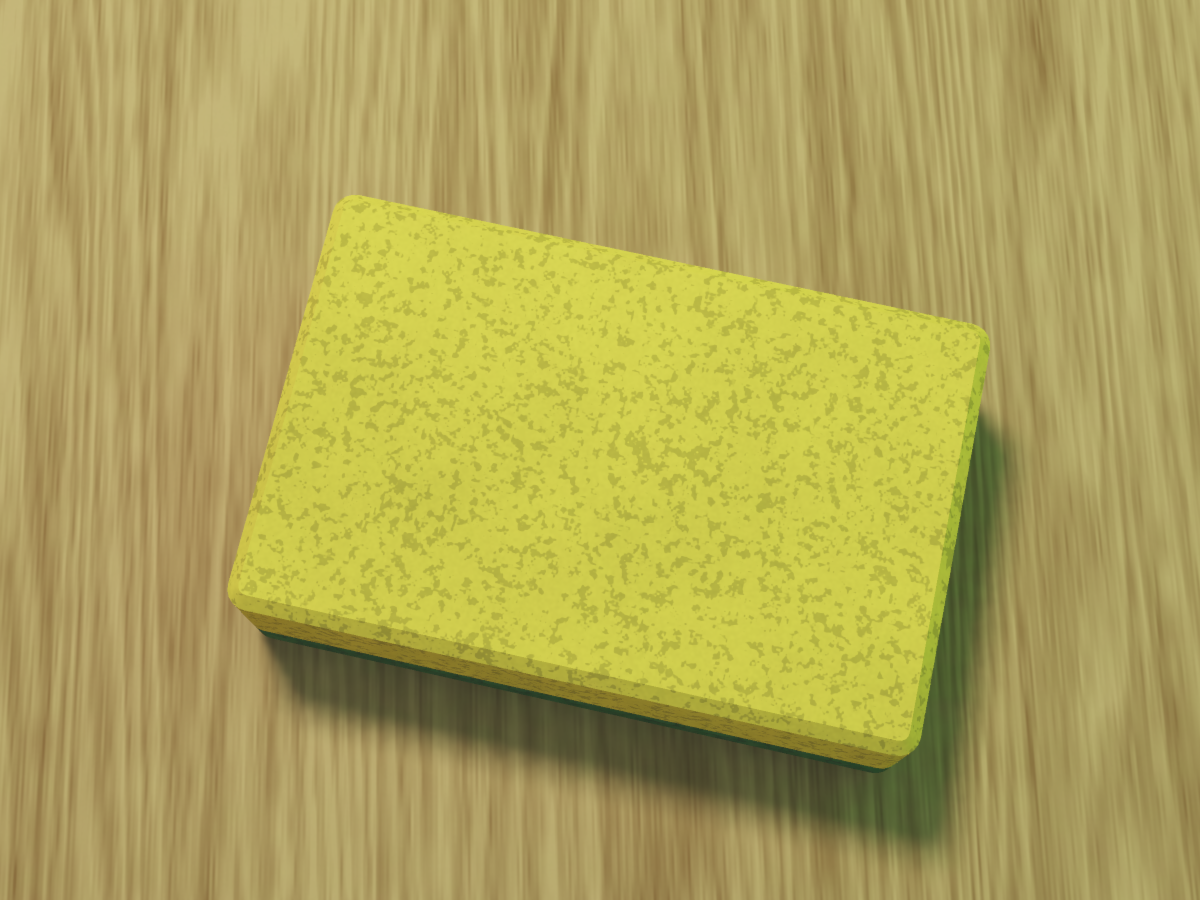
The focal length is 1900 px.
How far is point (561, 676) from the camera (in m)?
0.286
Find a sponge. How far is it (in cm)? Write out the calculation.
Position in the image: (616, 483)
Edge pixels: (276, 412), (952, 554)
Apparent size = sqrt((952 - 276)^2 + (554 - 412)^2) = 691 px
True size ≈ 10.7 cm
Distance from the camera = focal length * true size / apparent size = 1900 * 10.7 / 691 = 29.4 cm
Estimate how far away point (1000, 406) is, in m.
0.325
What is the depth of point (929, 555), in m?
0.290
